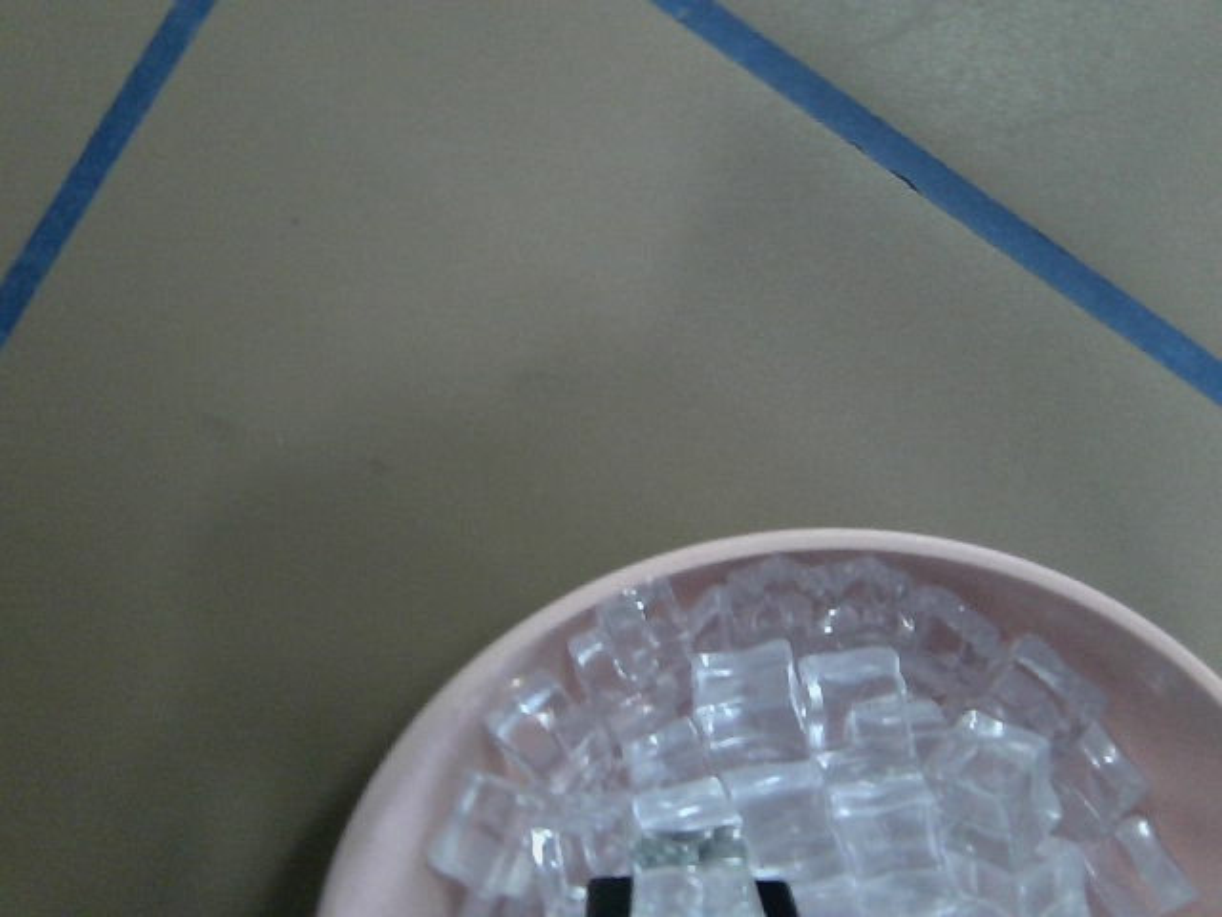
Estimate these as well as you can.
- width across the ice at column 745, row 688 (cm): 2.5
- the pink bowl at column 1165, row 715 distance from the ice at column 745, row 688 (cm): 8.6
